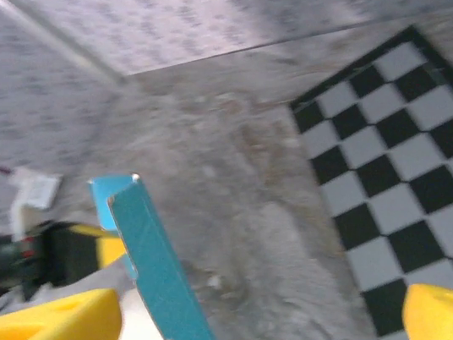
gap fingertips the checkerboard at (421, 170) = 27.1 centimetres
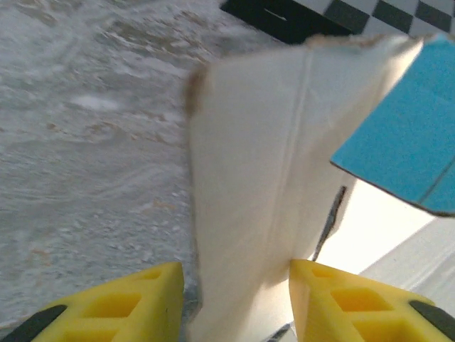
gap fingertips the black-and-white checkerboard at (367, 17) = 27.9 centimetres
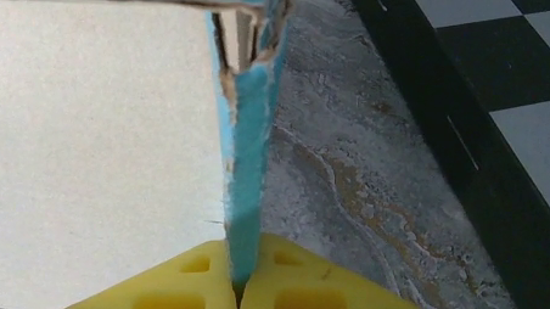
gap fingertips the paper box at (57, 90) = 4.8 centimetres
